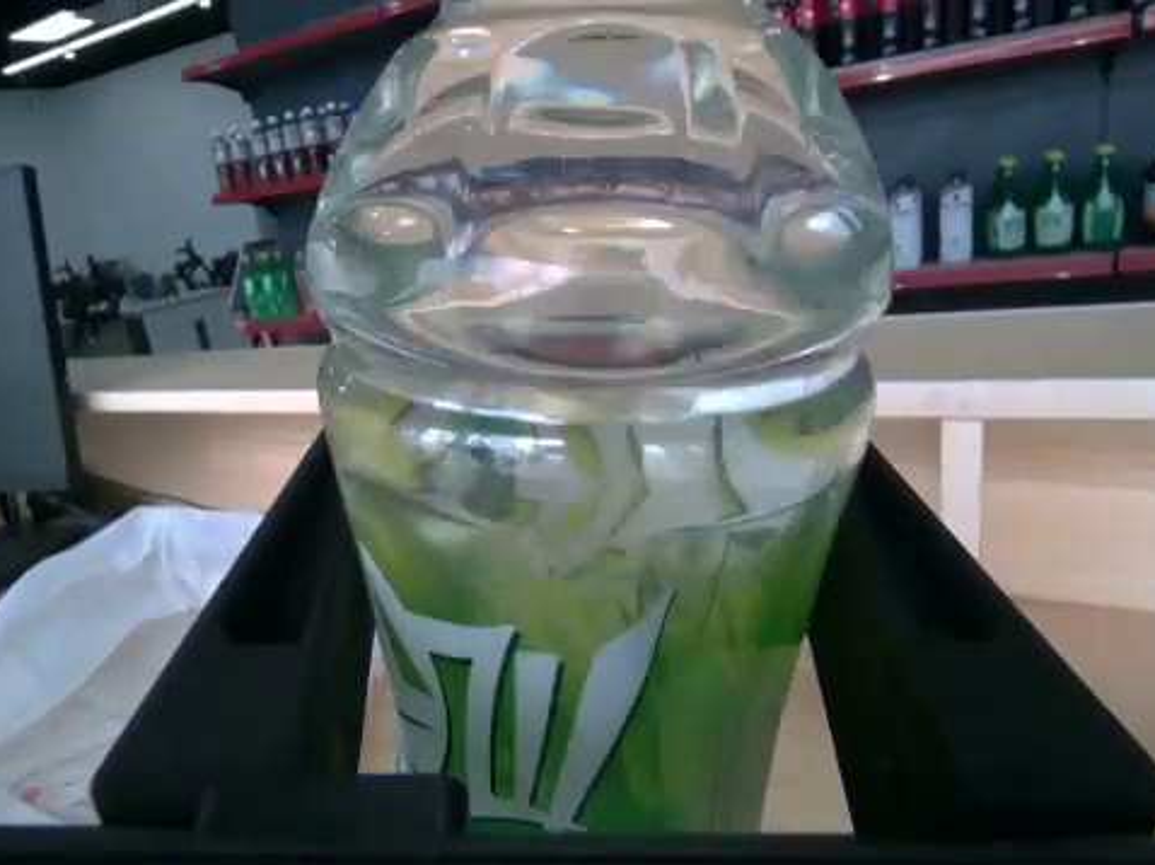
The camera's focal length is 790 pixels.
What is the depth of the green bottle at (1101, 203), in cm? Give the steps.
Actual span ≈ 20.9 cm
Opposite edges: (1101, 146), (1101, 250)
Span in pixels = 250 - 146 = 104 px
Distance = focal length × actual span / span in pixels = 790 × 20.9 / 104 = 158.8 cm
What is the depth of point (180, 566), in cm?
56.2
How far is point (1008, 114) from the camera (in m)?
1.685
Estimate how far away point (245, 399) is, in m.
0.610
